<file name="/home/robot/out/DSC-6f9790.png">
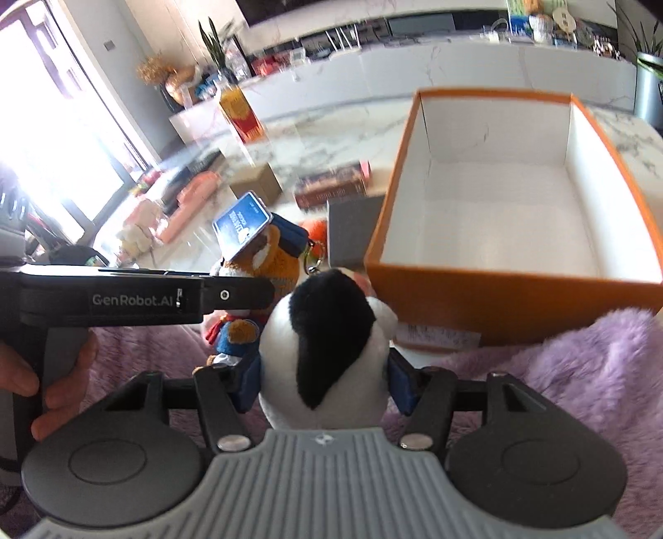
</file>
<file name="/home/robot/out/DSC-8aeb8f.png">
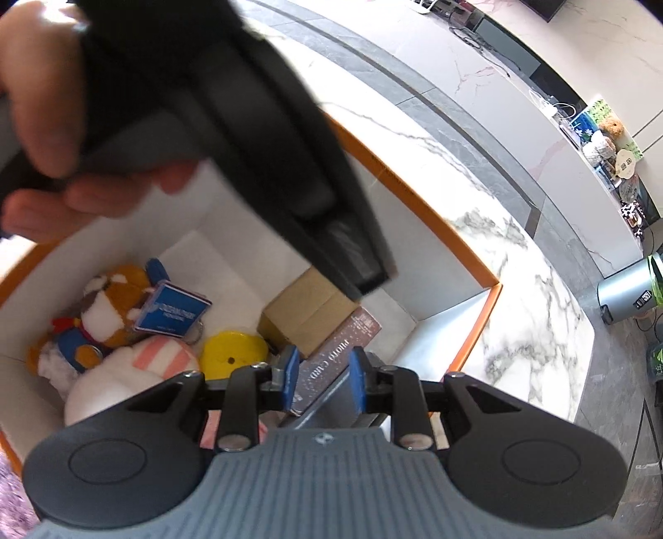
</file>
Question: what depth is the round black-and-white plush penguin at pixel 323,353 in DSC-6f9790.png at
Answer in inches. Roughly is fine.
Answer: Roughly 4 in from the viewpoint.

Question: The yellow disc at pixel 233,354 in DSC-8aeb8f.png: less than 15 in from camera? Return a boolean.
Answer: true

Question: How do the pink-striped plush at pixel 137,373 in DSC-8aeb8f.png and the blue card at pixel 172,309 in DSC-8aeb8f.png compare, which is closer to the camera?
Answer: The pink-striped plush is in front.

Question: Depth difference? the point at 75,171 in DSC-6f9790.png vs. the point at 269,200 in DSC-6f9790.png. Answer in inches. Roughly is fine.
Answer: by 66 in

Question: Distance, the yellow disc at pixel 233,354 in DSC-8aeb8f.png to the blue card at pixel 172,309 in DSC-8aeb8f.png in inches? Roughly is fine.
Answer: 2 in or so.

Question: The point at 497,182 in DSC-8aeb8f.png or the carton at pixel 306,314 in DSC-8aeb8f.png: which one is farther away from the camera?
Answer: The point at 497,182 in DSC-8aeb8f.png is further.

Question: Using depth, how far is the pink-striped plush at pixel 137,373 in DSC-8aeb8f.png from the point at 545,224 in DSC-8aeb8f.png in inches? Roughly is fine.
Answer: Roughly 61 in in a straight line.

